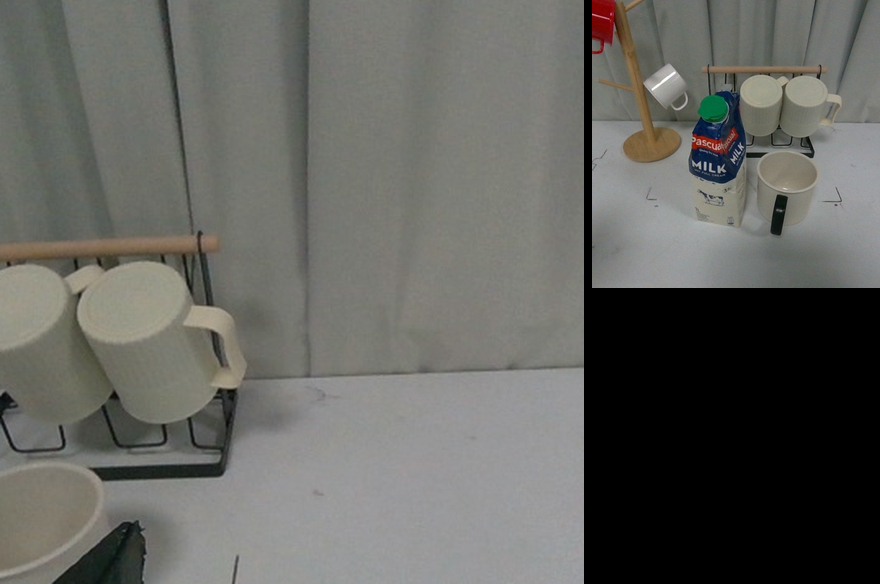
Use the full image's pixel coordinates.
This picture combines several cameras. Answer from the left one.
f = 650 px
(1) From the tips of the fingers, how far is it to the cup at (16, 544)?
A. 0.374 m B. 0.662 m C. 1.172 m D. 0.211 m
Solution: A. 0.374 m
